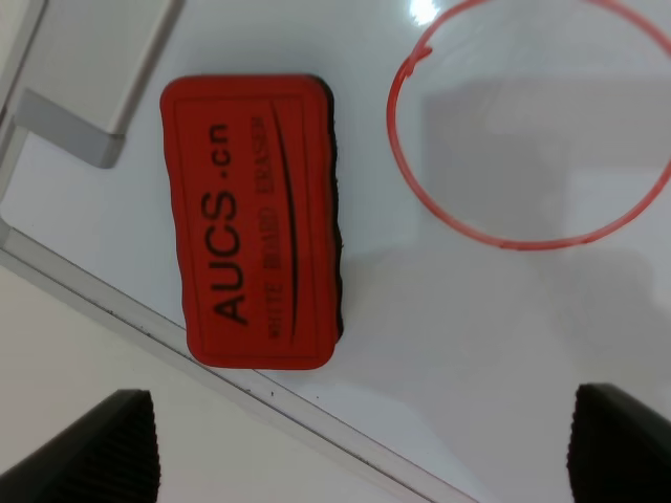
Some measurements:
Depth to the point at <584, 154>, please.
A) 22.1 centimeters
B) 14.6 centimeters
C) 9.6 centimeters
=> A
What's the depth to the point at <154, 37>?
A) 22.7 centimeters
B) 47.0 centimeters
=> A
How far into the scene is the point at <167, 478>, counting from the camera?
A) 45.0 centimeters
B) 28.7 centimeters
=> B
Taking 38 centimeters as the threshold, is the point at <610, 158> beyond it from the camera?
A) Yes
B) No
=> B
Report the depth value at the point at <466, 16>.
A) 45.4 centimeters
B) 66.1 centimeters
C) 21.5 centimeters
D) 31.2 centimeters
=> C
